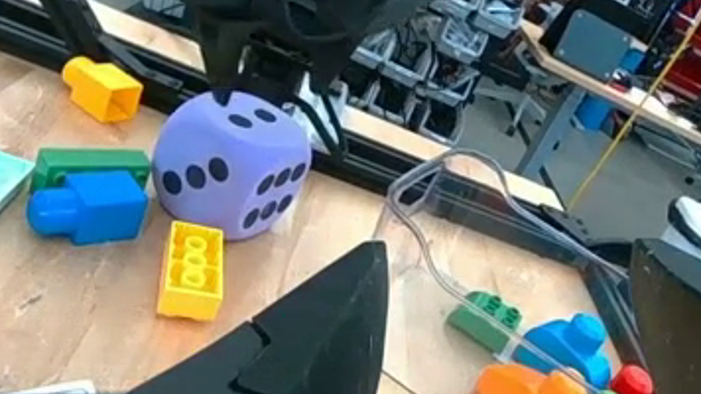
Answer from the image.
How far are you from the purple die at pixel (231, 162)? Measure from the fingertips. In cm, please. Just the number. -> 33.9
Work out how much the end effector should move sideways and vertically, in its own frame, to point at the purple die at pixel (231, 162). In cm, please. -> left: 15.2, down: 9.4
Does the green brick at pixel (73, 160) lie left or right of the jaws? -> left
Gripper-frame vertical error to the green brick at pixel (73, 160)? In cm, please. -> down: 8.5
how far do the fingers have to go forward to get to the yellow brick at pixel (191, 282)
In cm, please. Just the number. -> 21.8
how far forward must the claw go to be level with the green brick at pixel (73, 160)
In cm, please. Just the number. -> 26.8
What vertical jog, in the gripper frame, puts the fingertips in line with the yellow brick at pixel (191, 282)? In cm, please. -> down: 14.1
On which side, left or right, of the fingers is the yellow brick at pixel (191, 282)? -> left
